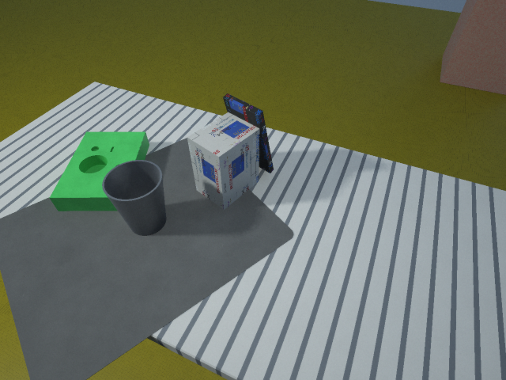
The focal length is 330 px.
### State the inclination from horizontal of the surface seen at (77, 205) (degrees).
90 degrees

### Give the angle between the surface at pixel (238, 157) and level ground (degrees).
90 degrees

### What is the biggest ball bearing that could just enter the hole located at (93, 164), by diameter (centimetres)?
5 cm

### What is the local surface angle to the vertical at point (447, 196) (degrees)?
90 degrees

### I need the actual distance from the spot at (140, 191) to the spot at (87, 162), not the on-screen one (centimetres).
16 cm

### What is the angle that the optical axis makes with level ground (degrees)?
47 degrees

